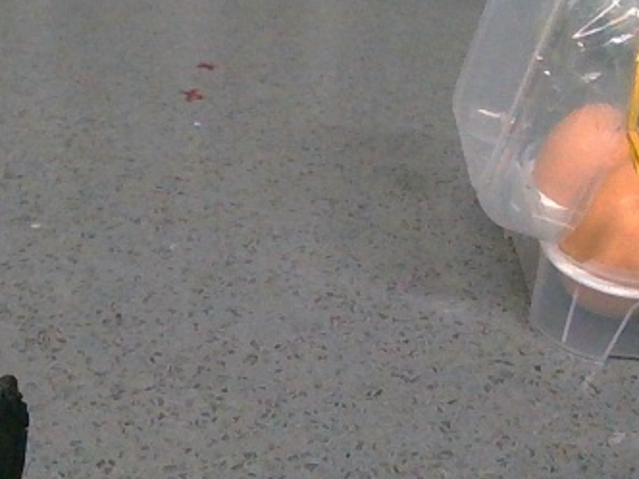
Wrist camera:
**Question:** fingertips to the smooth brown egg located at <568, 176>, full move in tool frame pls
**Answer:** 9.0 cm right, 3.8 cm down, 15.3 cm forward

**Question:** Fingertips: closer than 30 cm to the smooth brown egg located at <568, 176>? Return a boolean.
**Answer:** True

